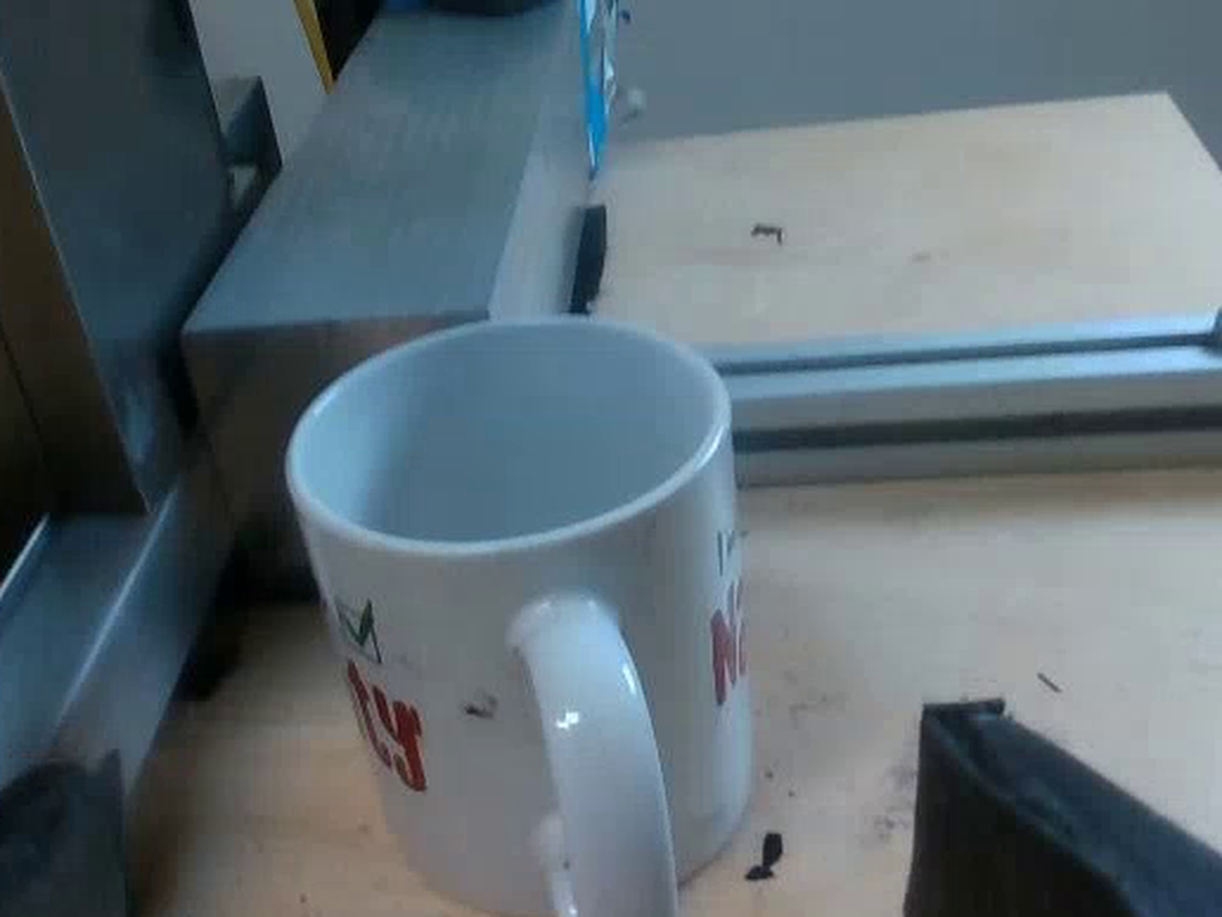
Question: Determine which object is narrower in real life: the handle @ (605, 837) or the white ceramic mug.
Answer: handle

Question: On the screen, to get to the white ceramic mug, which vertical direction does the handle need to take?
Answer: up

